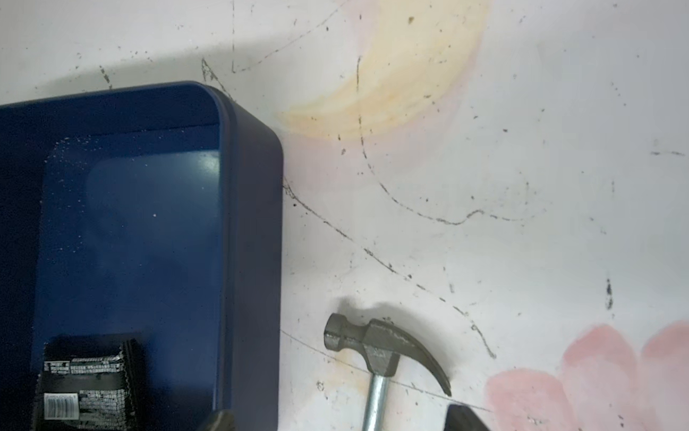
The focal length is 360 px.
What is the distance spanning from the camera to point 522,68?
186 mm

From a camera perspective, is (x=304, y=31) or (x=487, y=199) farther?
(x=304, y=31)

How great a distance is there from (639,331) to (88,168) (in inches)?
12.98

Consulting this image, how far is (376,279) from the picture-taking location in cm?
19.3

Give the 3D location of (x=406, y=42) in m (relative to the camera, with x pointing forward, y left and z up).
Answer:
(0.201, -0.034, 0.089)

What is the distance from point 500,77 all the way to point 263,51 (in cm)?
13.8

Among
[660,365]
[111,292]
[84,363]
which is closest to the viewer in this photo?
[660,365]

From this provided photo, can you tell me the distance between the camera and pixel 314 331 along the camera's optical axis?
0.198 meters

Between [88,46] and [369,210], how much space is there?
0.772ft

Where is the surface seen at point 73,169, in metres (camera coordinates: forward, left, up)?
(0.247, 0.191, 0.030)

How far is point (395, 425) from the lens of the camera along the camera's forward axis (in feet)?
0.601

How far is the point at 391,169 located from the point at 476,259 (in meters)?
0.062

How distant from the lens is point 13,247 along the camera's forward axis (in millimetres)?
234

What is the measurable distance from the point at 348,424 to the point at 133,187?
19.1cm

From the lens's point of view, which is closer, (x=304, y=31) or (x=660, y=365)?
(x=660, y=365)

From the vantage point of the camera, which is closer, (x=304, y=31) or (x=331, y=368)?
(x=331, y=368)

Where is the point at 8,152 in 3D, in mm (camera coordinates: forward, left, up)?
(234, 225, 39)

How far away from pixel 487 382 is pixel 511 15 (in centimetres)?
17.4

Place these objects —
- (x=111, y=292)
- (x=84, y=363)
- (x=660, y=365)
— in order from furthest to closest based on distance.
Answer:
(x=111, y=292) > (x=84, y=363) > (x=660, y=365)

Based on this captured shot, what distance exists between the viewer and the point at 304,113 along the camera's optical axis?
21.2cm

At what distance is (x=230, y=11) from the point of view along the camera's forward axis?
0.756 feet

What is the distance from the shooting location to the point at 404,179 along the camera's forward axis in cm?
19.5

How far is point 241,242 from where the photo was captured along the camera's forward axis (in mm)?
163
